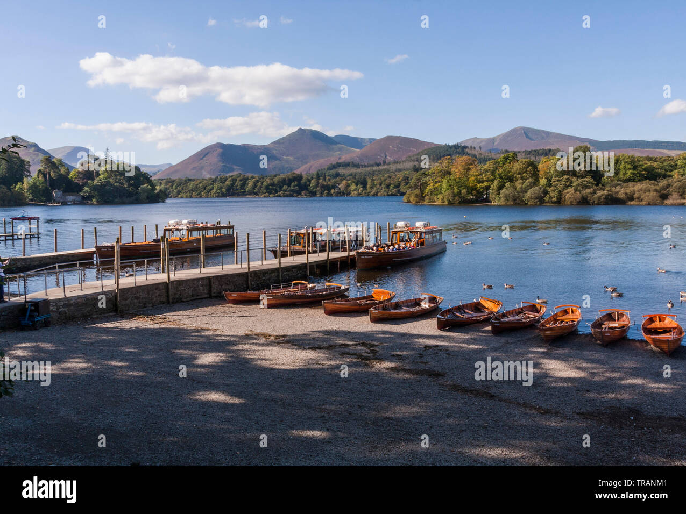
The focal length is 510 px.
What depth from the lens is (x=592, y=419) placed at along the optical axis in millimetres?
12875

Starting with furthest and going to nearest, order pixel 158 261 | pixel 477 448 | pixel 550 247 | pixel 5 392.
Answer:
pixel 550 247 > pixel 158 261 > pixel 477 448 > pixel 5 392

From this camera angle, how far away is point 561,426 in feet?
40.6

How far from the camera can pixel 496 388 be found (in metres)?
15.1

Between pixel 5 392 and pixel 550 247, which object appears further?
pixel 550 247

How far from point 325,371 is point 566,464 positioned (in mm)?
7934

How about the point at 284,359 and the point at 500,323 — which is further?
the point at 500,323

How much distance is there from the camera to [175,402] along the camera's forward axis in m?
13.2

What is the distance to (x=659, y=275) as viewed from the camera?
131 ft

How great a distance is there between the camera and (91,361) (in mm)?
16514

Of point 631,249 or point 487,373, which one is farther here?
point 631,249

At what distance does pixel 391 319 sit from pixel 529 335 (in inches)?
241

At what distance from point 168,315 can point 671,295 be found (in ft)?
99.6

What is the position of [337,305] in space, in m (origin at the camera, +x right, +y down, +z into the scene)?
(-0.27, 2.41, 25.36)

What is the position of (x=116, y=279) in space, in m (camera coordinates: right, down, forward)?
(-10.95, 1.08, 24.54)

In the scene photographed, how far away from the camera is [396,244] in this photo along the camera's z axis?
50699 millimetres

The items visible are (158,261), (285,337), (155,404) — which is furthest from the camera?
(158,261)

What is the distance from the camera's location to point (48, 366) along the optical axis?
51.8ft

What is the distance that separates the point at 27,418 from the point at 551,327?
18.2 meters

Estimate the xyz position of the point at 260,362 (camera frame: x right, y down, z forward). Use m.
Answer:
(-2.80, 3.57, 17.14)

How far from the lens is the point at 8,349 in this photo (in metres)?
17.5

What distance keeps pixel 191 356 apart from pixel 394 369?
699 centimetres

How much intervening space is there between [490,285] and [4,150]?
3258cm
